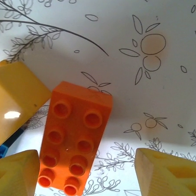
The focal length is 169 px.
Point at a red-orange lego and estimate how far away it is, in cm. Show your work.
Location: (75, 135)
Edge pixels: (44, 131), (98, 147)
Size in the image = √((98 - 44)² + (147 - 131)²) = 56 px
True size ≈ 3.1 cm
Depth = focal length × true size / size in the image = 169 × 3.1 / 56 = 9.4 cm
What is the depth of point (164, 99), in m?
0.097
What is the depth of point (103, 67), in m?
0.097
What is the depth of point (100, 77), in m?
0.098
